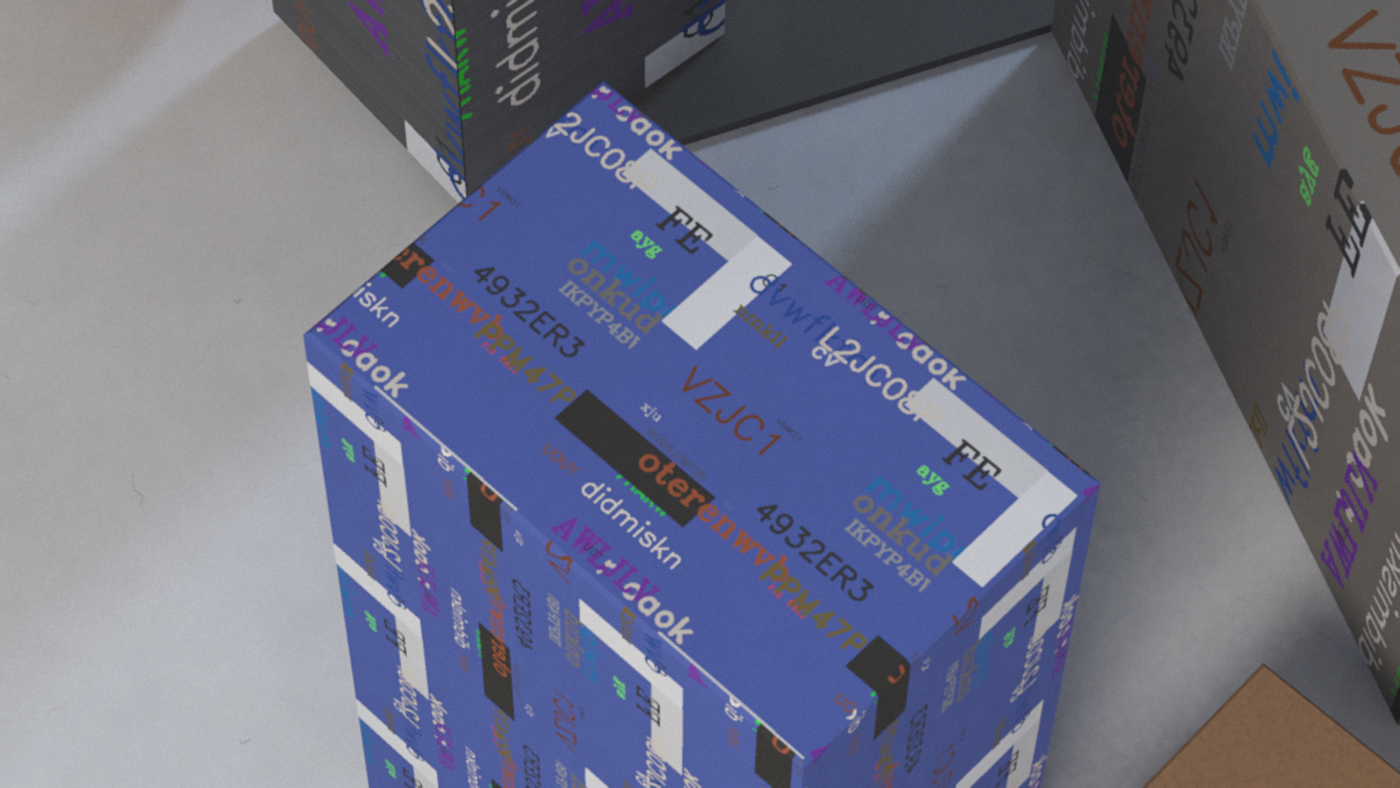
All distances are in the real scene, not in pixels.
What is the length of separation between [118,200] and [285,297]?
1.66 inches

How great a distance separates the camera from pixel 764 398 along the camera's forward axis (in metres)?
0.61

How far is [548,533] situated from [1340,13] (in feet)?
0.70

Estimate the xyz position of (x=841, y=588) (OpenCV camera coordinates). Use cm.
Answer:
(2.1, 2.8, 59.1)

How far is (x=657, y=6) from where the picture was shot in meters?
0.82

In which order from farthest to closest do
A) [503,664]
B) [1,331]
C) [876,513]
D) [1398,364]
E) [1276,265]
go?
[1,331] → [1276,265] → [1398,364] → [503,664] → [876,513]

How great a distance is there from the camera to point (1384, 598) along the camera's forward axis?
76.2 cm

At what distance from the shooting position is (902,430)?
1.982 feet

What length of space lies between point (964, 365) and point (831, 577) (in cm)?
23.0

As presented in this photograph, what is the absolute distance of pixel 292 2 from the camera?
0.84 metres

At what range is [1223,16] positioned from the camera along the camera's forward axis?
0.75 metres

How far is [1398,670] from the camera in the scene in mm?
767

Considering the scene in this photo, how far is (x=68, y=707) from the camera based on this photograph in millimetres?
777

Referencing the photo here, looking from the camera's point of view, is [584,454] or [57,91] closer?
[584,454]

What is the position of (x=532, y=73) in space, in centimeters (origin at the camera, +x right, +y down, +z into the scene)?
(-3.3, -6.4, 80.8)

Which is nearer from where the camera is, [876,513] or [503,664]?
[876,513]

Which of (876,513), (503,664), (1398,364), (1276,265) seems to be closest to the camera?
(876,513)

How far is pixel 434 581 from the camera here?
2.114 ft

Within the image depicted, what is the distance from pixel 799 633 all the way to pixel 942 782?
0.214 feet

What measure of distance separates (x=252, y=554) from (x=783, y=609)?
0.747 ft

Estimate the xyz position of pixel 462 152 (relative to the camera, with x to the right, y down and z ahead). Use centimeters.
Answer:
(-4.7, -4.8, 81.1)

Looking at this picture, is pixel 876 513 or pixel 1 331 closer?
pixel 876 513

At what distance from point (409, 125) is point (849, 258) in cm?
9.3
